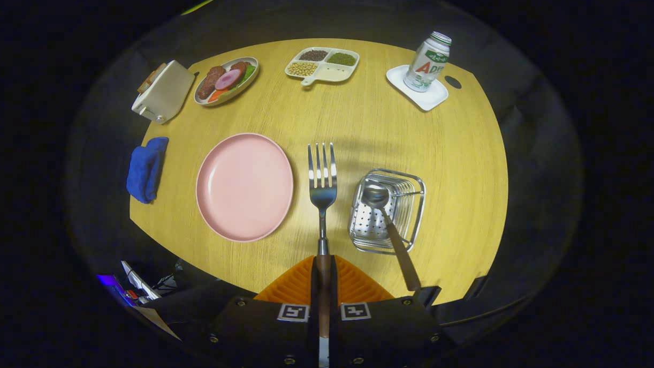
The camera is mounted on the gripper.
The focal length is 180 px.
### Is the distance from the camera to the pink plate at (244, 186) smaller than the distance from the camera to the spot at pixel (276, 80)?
Yes

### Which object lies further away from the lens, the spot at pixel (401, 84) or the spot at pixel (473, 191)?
spot at pixel (401, 84)

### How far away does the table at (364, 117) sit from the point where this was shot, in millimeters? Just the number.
304

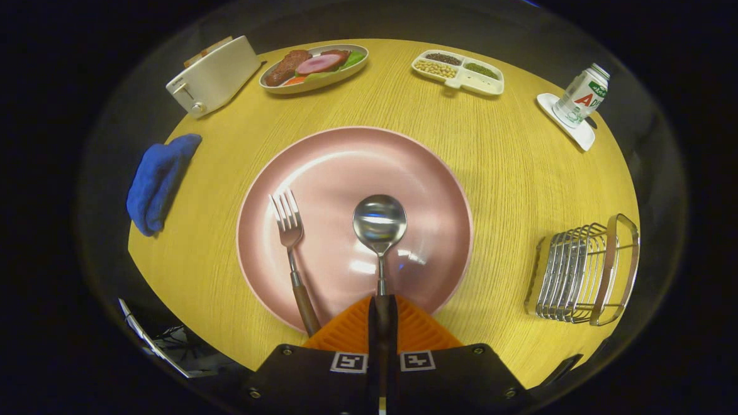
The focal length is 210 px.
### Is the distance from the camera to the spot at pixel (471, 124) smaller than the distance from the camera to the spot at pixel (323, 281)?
No

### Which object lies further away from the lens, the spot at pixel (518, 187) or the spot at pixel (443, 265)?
spot at pixel (518, 187)

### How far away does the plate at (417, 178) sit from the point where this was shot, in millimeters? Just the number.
184

